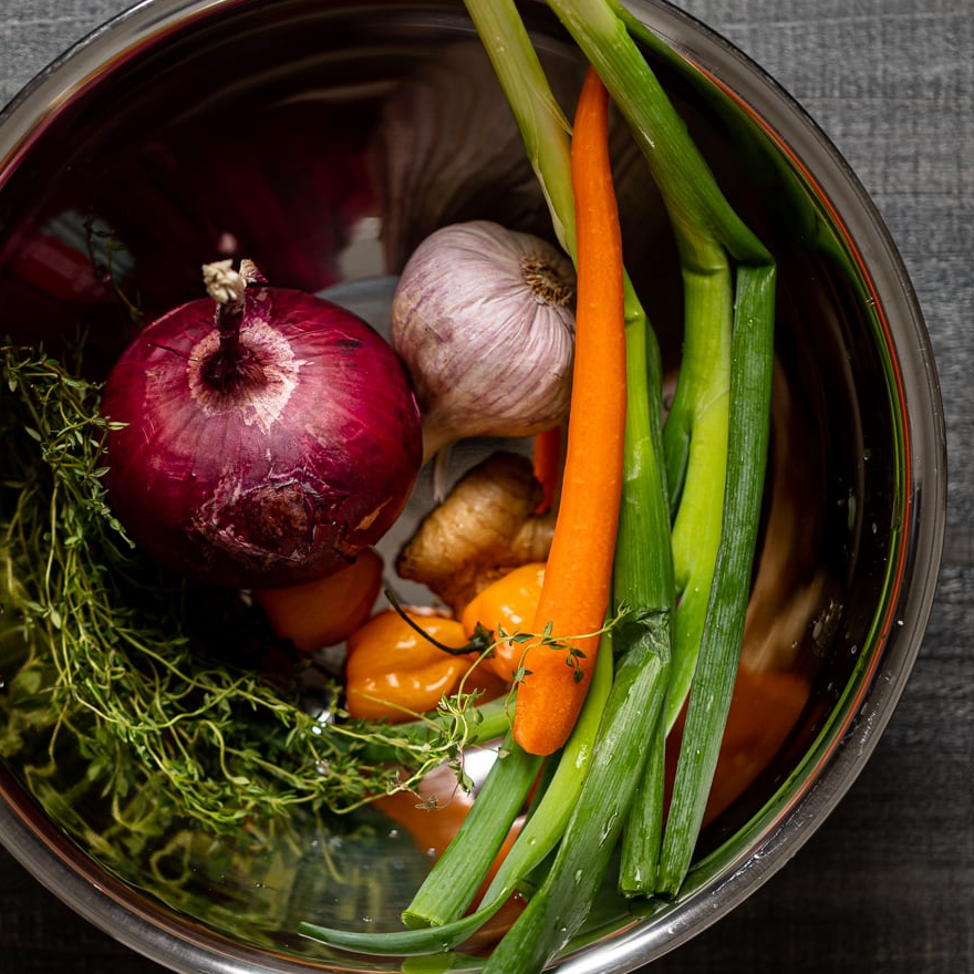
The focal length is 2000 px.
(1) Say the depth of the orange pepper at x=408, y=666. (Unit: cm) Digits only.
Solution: 54.4
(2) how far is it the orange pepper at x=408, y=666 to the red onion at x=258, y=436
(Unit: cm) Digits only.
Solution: 8.9
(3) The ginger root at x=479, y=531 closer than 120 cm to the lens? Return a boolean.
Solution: True
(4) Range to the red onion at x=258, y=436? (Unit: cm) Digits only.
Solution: 49.3
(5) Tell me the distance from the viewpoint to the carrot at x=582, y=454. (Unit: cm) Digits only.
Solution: 50.3
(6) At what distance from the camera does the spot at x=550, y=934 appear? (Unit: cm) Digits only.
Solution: 48.1
